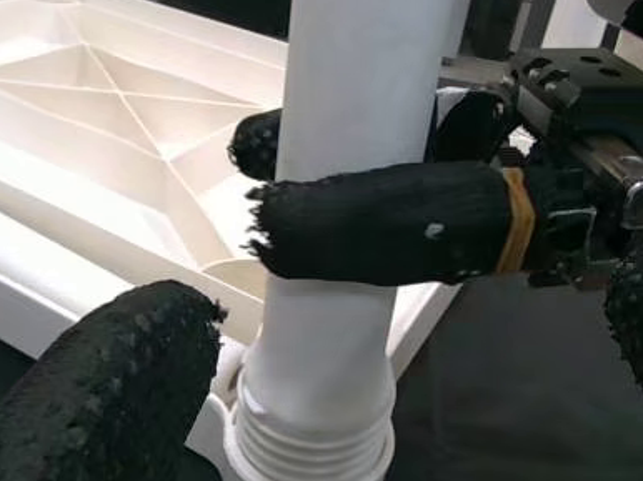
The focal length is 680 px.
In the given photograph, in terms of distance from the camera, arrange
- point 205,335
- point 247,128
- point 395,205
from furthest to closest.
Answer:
point 247,128 → point 395,205 → point 205,335

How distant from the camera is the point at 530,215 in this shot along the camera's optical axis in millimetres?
148

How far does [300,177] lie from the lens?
168mm

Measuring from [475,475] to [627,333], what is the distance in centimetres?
18.5

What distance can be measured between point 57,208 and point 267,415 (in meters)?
0.140

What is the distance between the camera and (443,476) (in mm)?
259

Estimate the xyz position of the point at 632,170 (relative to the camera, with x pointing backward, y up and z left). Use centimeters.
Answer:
(-14.7, 1.6, -7.0)

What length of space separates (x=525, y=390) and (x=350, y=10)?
21.6 cm

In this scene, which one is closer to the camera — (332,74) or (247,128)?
(332,74)

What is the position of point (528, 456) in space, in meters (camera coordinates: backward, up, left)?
(-0.273, -0.089, -0.085)

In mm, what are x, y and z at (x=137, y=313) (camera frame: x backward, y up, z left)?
(-85, -9, 22)

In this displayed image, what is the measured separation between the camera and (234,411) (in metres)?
0.230

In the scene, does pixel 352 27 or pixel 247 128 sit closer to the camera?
pixel 352 27

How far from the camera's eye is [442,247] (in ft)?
0.495

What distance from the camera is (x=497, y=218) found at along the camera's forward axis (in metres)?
0.149

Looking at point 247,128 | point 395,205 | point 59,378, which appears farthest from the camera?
point 247,128

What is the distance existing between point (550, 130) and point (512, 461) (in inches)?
6.12

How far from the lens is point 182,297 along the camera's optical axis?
3.71 inches

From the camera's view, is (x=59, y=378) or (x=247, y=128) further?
(x=247, y=128)

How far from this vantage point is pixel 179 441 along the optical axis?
0.088 m

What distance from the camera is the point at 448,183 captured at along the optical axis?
0.494ft

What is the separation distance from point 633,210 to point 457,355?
18.7 cm

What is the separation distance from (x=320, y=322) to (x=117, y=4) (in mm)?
429
